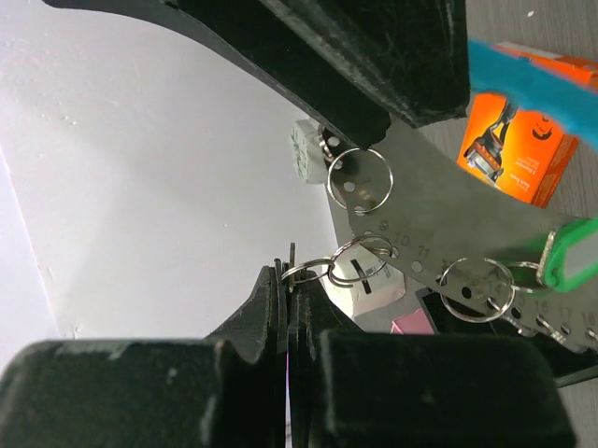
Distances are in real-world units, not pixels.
<question>What is the distance between pixel column 7, row 335 and pixel column 345, row 273, measured point to point?</question>
<answer>62.3 cm</answer>
<question>What is the distance between pixel column 49, row 176 and pixel column 482, row 425, measured point to point?</question>
<answer>79.9 cm</answer>
<question>What is the distance between pixel column 492, row 147 and pixel column 505, row 188, measured point to point?</question>
<answer>4.4 cm</answer>
<question>Depth of pixel column 386, row 83 from the viewer?</question>
<answer>7.8 cm</answer>
<question>am i right that pixel column 482, row 425 is further from camera than pixel column 7, row 335
True or false?</question>
<answer>false</answer>
